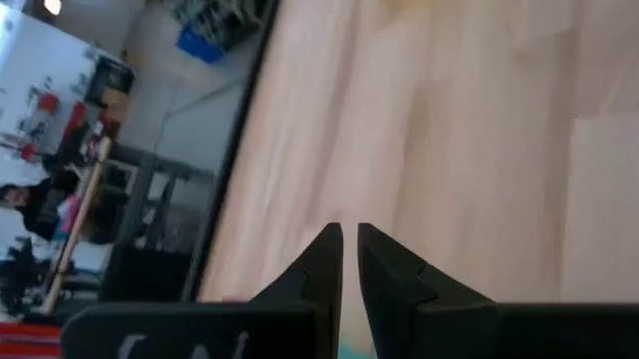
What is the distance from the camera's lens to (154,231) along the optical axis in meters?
3.288

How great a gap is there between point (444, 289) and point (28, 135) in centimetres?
469.2

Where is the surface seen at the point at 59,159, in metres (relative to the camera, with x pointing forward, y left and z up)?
(3.527, 2.810, 0.219)

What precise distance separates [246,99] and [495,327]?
66.2 centimetres

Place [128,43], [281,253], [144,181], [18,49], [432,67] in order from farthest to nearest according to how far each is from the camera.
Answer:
[128,43] > [18,49] > [144,181] > [281,253] > [432,67]

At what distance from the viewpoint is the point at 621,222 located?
193 millimetres

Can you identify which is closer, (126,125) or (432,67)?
(432,67)

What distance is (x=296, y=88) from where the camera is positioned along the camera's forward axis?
529 mm

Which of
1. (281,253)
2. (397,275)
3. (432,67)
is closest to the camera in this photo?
(397,275)

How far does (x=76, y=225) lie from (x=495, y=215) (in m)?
3.311

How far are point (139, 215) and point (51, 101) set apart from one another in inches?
71.66

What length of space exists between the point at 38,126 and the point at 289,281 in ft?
15.433

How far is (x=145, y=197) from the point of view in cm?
331.5

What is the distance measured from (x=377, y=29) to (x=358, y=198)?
222 mm

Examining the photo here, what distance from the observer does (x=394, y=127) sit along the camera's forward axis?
1.148ft

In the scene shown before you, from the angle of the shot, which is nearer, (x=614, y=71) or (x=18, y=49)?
(x=614, y=71)

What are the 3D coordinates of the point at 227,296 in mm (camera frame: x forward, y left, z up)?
(509, 143, -183)

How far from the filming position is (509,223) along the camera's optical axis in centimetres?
23.9

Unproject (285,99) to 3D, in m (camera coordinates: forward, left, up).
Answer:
(0.548, 0.057, 0.133)

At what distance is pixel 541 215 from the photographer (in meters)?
0.225

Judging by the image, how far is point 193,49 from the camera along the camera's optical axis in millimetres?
3755

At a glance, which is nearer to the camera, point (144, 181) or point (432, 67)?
point (432, 67)

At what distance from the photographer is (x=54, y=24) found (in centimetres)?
387.1
